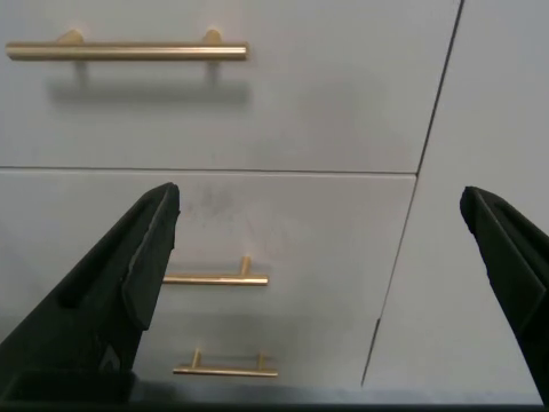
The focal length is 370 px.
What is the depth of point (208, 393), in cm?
69.4
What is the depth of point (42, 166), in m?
0.303
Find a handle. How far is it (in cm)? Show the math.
Pixel: (66, 49)
Edge pixels: (6, 45), (247, 45)
Apparent span = 247 − 6 = 241 px
Actual span ≈ 13.5 cm
Distance from the camera = focal length × actual span / apparent span = 370 × 13.5 / 241 = 20.7 cm
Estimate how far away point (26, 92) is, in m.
0.259
